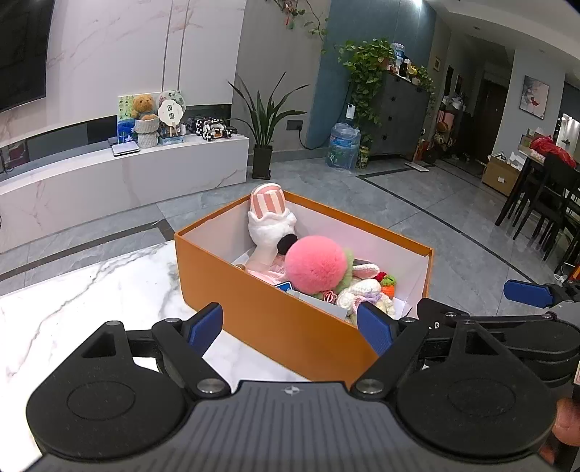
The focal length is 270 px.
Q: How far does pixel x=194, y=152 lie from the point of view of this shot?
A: 139.9 cm
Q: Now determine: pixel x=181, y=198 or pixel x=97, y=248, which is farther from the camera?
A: pixel x=181, y=198
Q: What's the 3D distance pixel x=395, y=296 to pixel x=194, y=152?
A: 135.5 cm
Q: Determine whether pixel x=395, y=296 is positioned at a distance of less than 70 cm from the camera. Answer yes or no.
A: yes
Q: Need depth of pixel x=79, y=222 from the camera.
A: 110.3 cm
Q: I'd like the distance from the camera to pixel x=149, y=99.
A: 119.4 cm
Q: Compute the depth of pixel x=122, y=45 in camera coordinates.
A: 95.1 cm
